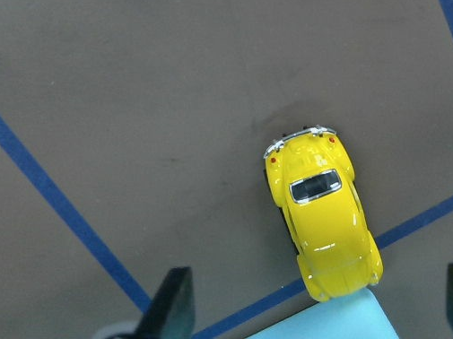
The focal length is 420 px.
Looking through the gripper camera, what's the vertical distance between the gripper's aim line and the car @ (309, 172)?
=> 27 mm up.
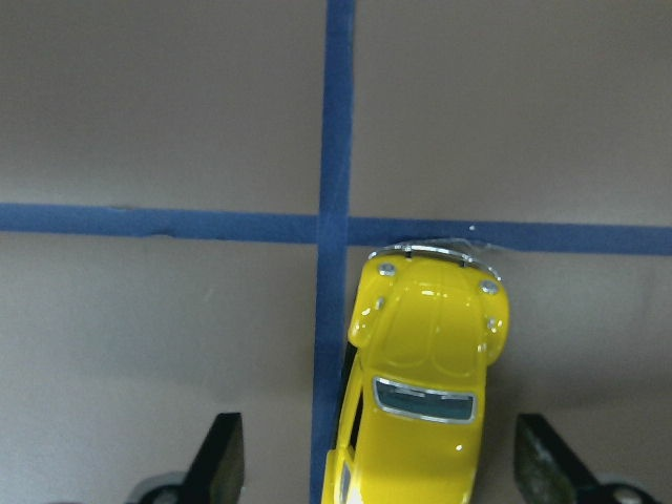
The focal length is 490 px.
Looking through the gripper camera, what's the vertical distance between the gripper's aim line and the car @ (427, 331)?
=> 37 mm up.
